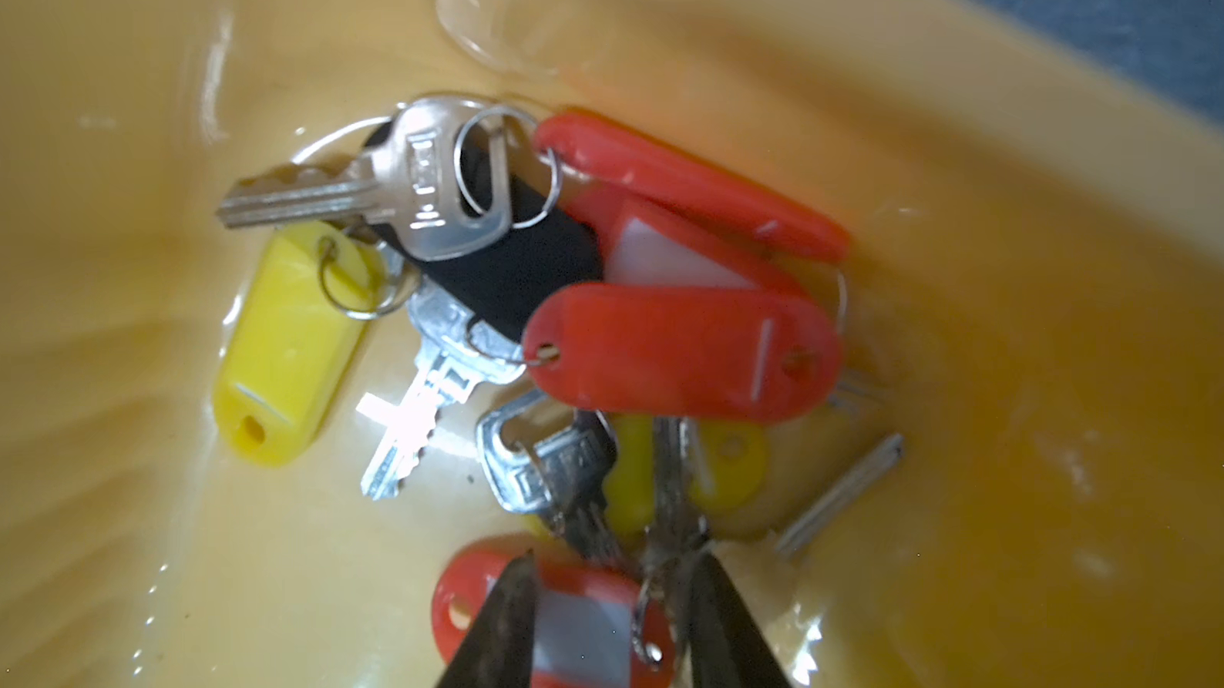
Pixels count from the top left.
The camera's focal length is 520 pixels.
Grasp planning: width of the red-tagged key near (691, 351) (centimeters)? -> Around 1.9 cm across.
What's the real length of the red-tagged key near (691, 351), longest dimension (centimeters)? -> I'd put the red-tagged key near (691, 351) at 5.1 cm.
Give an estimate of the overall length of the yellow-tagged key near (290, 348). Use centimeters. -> About 4.7 cm.
